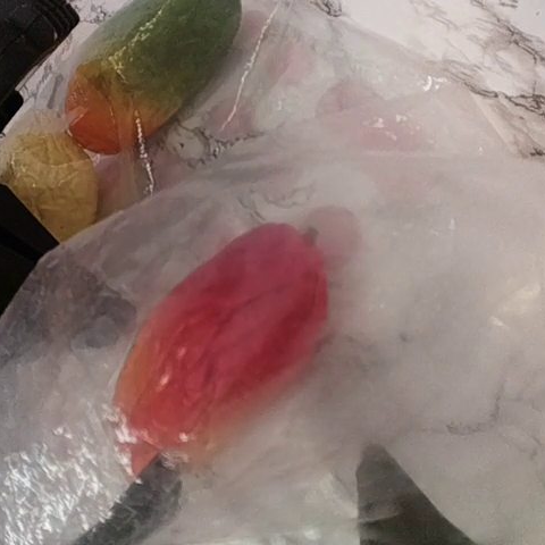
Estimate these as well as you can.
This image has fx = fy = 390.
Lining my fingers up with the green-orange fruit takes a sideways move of 5 centimeters left.
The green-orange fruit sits 17 centimeters from the camera.
